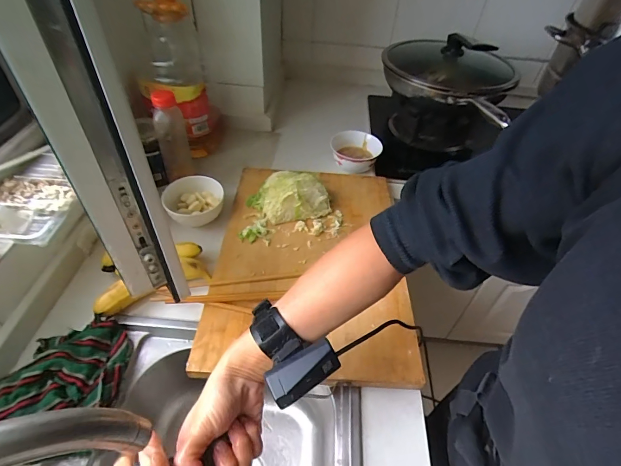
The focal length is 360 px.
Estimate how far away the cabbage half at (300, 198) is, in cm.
72.7
